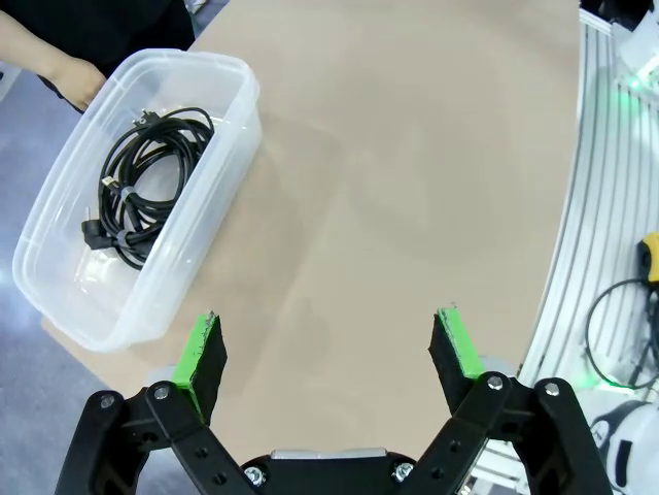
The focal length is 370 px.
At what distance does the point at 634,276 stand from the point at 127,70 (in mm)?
838

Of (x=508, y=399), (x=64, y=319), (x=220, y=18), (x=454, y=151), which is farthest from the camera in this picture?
(x=220, y=18)

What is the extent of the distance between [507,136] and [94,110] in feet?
1.707

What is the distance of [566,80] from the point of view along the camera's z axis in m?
0.433

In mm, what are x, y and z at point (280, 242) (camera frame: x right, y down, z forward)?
(-55, -12, 419)

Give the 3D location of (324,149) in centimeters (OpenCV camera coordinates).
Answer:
(-0.5, -12.7, 44.3)

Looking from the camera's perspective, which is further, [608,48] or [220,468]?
[608,48]

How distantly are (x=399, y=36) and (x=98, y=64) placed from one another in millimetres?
603

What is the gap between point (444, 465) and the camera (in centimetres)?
7.1

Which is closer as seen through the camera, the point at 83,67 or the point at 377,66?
the point at 377,66

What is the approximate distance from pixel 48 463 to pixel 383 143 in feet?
6.552

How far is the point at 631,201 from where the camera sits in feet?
1.705

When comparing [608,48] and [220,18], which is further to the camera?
[608,48]

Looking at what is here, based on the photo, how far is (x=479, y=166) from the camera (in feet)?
1.362

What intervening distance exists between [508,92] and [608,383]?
45.4 cm

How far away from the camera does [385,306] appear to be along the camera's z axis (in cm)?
38.8

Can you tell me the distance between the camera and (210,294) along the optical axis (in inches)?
16.29

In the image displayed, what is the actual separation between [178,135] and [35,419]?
1803 mm

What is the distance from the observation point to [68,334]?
29.1 cm

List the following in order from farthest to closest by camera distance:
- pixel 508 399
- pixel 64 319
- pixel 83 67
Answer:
1. pixel 83 67
2. pixel 64 319
3. pixel 508 399

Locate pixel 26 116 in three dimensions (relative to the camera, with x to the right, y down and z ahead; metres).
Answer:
(-2.077, -0.941, 1.821)

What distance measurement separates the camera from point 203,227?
0.385m

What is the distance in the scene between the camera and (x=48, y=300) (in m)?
0.331
